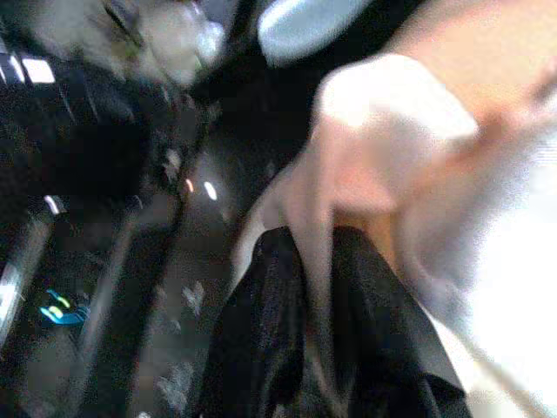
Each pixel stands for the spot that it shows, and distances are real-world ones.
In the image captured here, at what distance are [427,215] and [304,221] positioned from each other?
2.7 cm

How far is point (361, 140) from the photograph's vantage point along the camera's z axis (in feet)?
0.272

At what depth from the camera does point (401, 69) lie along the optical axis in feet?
0.298

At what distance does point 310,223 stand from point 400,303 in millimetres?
24

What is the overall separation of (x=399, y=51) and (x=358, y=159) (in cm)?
3.9

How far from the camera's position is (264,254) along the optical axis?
72 millimetres

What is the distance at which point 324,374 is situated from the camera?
0.070 metres

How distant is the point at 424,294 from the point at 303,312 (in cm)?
2.6

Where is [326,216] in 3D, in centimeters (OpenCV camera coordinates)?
(1.0, 0.2, 7.5)

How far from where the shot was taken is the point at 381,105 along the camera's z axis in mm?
84

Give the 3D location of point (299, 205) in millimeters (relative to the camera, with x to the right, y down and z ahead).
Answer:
(4, -1, 79)

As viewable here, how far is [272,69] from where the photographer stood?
34.9 cm

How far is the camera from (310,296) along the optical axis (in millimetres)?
73

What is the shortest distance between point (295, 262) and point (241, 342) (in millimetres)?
19

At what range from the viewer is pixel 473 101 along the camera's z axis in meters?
0.091

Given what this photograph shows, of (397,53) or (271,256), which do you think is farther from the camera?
(397,53)

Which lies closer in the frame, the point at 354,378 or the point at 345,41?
the point at 354,378

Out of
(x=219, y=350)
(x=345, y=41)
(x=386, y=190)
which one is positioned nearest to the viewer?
(x=219, y=350)

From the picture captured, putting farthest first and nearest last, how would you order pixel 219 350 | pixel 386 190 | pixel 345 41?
pixel 345 41, pixel 386 190, pixel 219 350

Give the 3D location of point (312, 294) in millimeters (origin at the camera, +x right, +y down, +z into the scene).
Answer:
(6, 18, 73)

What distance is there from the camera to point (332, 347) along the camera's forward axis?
6.9cm

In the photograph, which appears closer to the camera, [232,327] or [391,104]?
[232,327]
